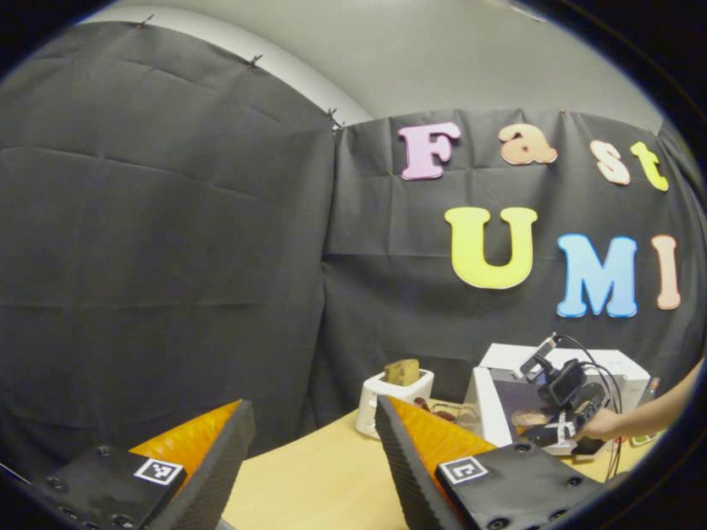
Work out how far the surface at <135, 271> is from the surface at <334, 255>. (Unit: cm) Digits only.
77.4
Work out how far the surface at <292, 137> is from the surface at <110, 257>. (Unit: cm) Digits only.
94.5
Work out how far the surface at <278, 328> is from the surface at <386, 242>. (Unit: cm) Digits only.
55.8
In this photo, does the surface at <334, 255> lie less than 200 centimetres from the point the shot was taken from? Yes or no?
Yes.
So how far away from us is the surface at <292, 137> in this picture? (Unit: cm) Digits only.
108.5
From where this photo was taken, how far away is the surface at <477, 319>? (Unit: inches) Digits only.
34.5
